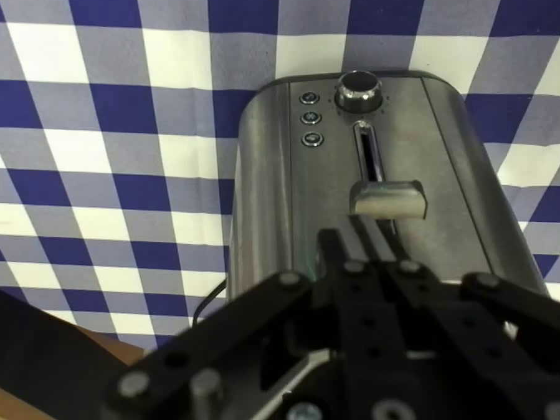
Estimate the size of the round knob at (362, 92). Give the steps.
Actual size ≈ 2.5 cm
Opposite edges: (336, 92), (381, 92)
Size in the image = 381 − 336 = 45 px
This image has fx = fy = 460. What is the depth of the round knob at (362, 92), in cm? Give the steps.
Distance = focal length × actual size ÷ size in the image = 460 × 2.5 ÷ 45 = 25.6 cm
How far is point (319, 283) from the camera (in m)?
0.131
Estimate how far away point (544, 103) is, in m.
0.317
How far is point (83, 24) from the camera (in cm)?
30.0
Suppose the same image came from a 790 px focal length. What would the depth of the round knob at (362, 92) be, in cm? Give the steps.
Distance = focal length × actual size ÷ size in the image = 790 × 2.5 ÷ 45 = 43.9 cm
